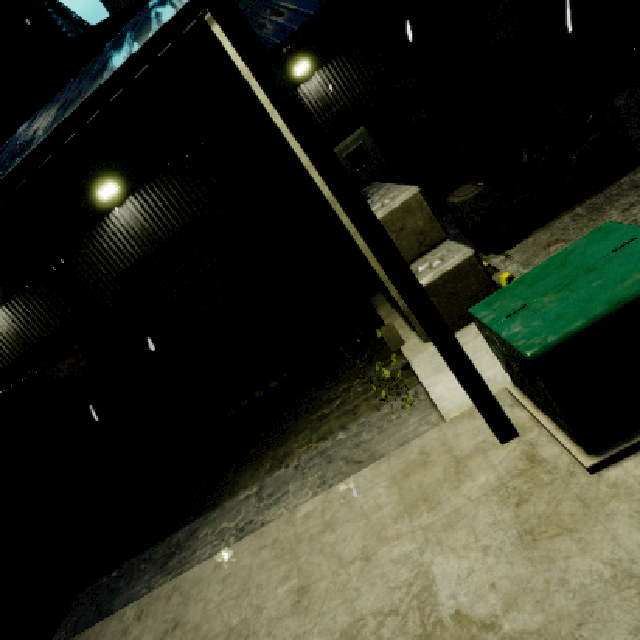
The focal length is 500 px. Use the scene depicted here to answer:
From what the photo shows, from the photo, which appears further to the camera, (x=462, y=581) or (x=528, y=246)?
(x=528, y=246)

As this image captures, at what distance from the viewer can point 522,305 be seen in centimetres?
431

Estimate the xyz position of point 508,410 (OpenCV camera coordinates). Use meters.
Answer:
(1.81, 0.91, 5.08)

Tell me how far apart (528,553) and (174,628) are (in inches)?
150

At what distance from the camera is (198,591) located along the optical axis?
5.43m

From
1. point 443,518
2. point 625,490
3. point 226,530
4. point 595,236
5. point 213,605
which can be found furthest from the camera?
point 226,530

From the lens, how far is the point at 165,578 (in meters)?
7.19

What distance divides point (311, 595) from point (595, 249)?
3.85m

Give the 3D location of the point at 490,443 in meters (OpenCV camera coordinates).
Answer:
(1.57, 1.18, 4.83)

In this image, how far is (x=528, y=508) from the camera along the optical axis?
3.95 metres

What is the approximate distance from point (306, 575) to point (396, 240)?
5.32 m

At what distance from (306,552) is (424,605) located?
1.57 m

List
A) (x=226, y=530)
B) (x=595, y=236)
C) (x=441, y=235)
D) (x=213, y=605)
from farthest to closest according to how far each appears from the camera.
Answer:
1. (x=441, y=235)
2. (x=226, y=530)
3. (x=213, y=605)
4. (x=595, y=236)

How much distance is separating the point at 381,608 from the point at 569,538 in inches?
58.2

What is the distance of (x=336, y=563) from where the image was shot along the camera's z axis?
180 inches

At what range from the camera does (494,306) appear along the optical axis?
461 cm

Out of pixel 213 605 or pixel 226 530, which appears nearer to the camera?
pixel 213 605

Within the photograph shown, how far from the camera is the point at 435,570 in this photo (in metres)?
3.91

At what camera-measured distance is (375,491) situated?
17.0 feet

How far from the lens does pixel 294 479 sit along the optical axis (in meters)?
7.59

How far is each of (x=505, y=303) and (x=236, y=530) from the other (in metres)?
5.12

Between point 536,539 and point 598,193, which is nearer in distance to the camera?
point 536,539

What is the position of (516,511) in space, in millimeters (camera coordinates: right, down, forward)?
(1503, 1509, 3985)
